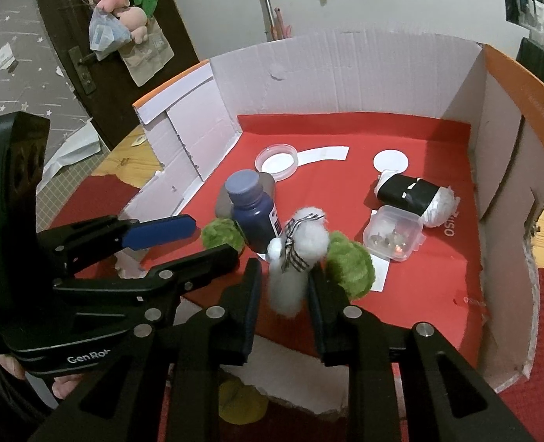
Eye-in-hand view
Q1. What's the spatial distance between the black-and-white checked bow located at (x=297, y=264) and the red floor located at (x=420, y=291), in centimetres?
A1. roughly 8.0 centimetres

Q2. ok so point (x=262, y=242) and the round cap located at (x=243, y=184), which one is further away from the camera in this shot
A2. Point (x=262, y=242) sits farther back.

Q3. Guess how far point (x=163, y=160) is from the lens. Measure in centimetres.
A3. Its depth is about 21.0 centimetres.

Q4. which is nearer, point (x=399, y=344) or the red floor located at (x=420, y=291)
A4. I'd say point (x=399, y=344).

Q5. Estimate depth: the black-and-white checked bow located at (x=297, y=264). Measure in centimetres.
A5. It's 10.3 centimetres away.

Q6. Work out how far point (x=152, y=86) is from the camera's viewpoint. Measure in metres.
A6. Depth: 1.056 metres.

